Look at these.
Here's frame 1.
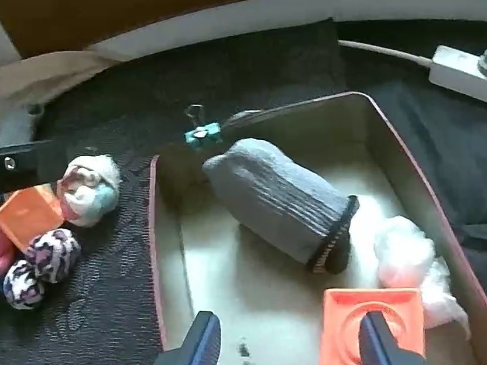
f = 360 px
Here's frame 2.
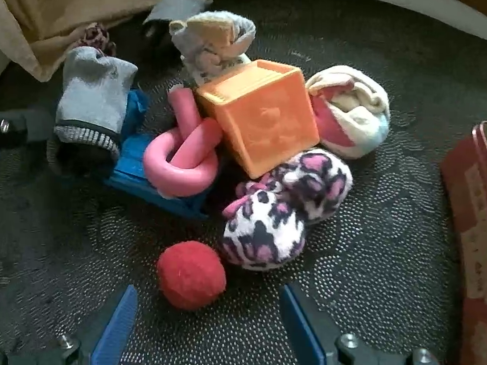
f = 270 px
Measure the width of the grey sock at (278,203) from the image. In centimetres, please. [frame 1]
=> Approximately 5.6 cm
